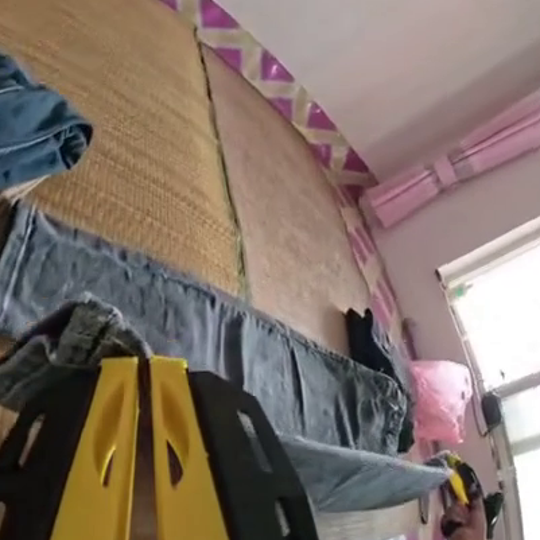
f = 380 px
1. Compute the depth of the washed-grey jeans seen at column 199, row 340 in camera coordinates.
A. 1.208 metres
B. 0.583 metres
B.
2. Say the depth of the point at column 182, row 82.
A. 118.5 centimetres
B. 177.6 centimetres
A.
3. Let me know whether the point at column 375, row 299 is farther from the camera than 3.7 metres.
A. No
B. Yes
A.
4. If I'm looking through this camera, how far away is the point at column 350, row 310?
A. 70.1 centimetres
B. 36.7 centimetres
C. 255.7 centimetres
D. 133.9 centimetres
D.
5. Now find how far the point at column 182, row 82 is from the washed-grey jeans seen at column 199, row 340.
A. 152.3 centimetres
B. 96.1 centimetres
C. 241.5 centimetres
B.
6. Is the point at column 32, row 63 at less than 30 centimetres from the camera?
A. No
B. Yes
A.
